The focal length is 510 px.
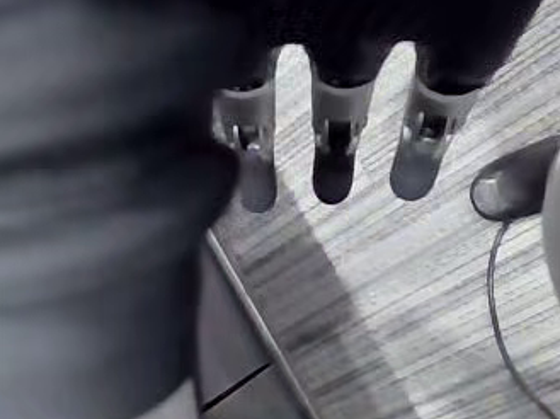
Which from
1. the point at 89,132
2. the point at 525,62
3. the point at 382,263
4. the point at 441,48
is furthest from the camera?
the point at 382,263

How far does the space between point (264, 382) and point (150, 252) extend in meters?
0.371

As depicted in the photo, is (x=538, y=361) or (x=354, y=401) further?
(x=354, y=401)

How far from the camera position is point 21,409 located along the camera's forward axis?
0.060m

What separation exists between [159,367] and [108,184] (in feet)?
0.086

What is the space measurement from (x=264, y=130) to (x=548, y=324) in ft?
1.671

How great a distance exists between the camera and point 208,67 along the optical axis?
0.189 feet

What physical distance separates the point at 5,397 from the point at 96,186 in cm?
2.9

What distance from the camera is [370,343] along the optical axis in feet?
2.067

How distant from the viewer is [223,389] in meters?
0.357

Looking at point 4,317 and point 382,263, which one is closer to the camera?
point 4,317

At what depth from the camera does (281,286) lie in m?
0.681

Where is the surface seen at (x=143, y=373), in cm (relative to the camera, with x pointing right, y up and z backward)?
(-1.8, -2.1, -6.5)

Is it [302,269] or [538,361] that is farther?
[302,269]

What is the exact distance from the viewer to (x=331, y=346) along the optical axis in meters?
0.655

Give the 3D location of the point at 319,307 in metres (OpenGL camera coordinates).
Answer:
(0.049, -0.126, -0.658)

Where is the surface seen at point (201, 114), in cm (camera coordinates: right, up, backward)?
(-0.9, 1.1, -6.0)

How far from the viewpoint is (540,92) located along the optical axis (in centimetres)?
52.7

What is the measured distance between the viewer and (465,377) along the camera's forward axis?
1.907ft

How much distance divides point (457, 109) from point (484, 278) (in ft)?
1.554

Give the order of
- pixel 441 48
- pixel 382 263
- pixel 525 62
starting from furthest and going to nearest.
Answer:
pixel 382 263, pixel 525 62, pixel 441 48

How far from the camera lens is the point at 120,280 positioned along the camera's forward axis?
5.8cm

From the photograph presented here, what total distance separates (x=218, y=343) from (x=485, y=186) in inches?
13.40
